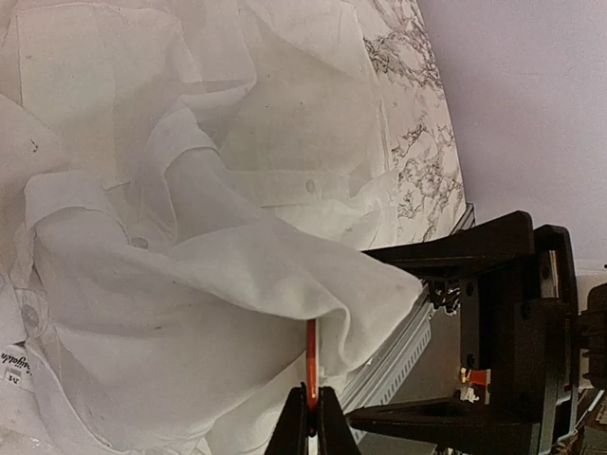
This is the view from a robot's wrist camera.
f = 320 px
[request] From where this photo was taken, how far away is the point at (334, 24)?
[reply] 32.3 cm
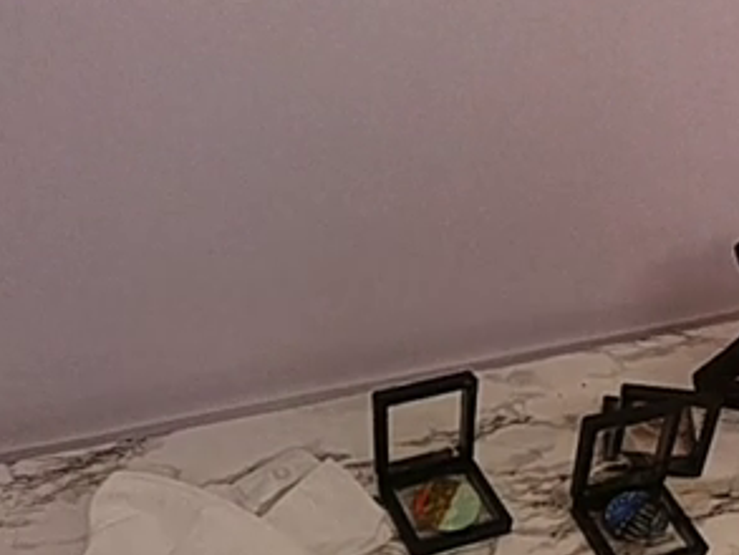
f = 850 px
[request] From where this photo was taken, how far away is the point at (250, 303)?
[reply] 62.8 cm
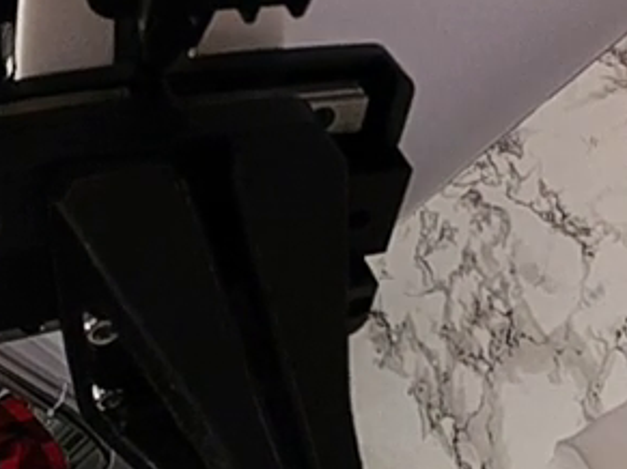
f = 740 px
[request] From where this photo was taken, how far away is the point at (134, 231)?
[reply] 11.0 cm
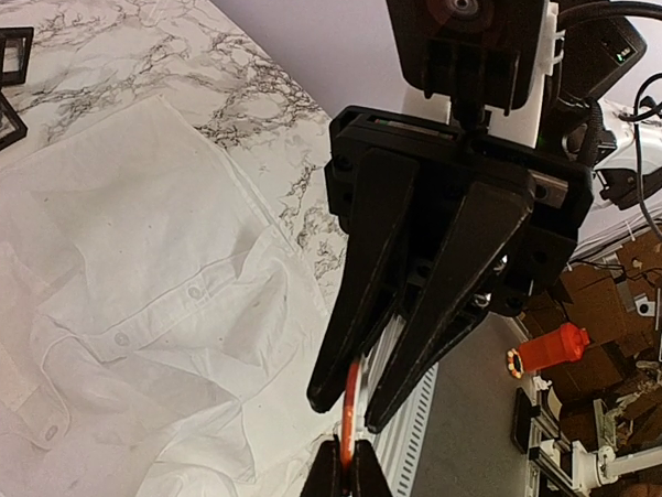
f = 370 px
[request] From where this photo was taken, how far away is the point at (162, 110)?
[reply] 41.0 cm
